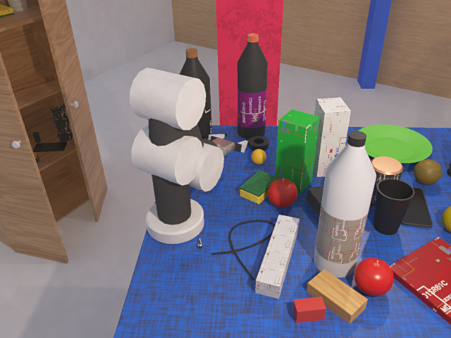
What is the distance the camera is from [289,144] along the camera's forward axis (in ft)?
3.420

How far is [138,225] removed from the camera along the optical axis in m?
2.116

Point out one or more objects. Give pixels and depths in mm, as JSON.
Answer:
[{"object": "sponge", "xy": [257, 186], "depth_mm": 1085}]

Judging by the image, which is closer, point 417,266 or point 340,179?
point 340,179

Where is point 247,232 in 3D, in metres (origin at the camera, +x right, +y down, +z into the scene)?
(0.051, 0.146, 0.992)

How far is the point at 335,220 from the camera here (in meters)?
0.798

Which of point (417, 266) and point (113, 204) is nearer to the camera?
point (417, 266)

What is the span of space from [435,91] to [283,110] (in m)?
1.185

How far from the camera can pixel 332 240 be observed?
82.8cm

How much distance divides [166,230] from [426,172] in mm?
666

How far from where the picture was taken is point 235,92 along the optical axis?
2.507m

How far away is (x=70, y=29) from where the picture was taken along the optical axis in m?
1.846

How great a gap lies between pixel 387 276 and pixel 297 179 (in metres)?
0.353

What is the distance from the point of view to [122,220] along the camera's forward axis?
215.3cm

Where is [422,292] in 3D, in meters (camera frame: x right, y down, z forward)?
(0.378, 0.237, 0.823)

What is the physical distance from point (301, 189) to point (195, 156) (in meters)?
0.339

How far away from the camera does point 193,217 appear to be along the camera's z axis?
38.73 inches

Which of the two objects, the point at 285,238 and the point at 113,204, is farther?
the point at 113,204
